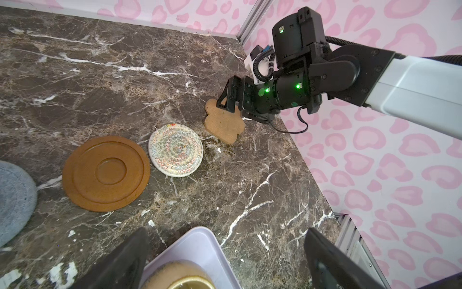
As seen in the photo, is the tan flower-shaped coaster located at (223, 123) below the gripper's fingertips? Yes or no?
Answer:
No.
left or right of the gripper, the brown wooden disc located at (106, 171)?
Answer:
Left for the brown wooden disc located at (106, 171).
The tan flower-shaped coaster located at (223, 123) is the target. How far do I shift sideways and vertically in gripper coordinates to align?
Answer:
Move the gripper 2 mm right and 52 mm down.
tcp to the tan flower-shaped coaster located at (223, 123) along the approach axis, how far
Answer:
Roughly 322 mm.
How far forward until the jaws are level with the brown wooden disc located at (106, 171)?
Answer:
It's 145 mm.
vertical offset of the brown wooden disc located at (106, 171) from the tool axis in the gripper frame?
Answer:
The gripper's vertical error to the brown wooden disc located at (106, 171), expressed in its own frame, is 58 mm down.
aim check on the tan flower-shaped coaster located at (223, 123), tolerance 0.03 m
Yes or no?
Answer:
No
